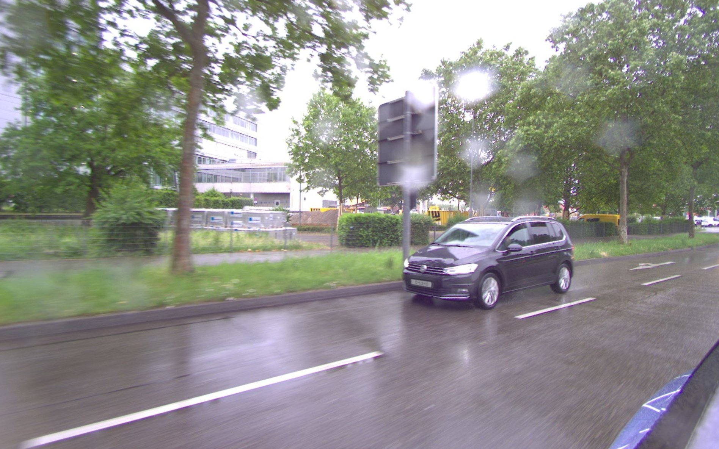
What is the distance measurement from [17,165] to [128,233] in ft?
40.5

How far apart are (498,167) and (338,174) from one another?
574 inches

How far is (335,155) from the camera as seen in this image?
1234 inches

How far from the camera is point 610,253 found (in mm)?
16284

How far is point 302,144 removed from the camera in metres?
31.6

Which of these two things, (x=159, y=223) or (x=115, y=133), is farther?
(x=159, y=223)

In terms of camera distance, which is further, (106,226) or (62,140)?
(62,140)

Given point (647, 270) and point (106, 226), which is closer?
point (647, 270)

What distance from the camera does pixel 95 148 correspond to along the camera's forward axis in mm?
16963

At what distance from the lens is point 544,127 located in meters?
21.2

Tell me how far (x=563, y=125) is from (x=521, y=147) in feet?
7.35

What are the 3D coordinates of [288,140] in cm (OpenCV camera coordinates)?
(-603, -685, 3169)

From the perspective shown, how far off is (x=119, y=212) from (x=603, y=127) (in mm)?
22511

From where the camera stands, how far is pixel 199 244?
15.6 meters

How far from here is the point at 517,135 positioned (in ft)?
71.1

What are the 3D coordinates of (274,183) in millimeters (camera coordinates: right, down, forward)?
(-15373, -7150, 67915)

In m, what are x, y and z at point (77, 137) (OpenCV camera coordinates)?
(-13.47, -3.99, 17.68)

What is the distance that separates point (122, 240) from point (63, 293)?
8030 mm

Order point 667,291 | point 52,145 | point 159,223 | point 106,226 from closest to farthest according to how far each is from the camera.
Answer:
point 667,291 → point 106,226 → point 52,145 → point 159,223

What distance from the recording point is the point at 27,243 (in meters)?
12.7

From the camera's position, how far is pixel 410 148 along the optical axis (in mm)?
11267

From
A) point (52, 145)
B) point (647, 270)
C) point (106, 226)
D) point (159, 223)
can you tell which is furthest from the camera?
point (159, 223)

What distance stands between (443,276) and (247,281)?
3.77m
